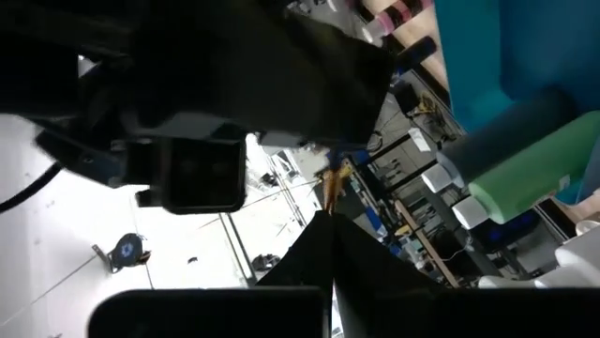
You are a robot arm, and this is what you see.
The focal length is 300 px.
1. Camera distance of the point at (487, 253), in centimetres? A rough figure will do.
256
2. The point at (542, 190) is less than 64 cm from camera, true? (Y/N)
Y
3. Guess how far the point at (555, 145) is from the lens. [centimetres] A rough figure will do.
29
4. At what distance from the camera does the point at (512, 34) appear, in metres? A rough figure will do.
0.33
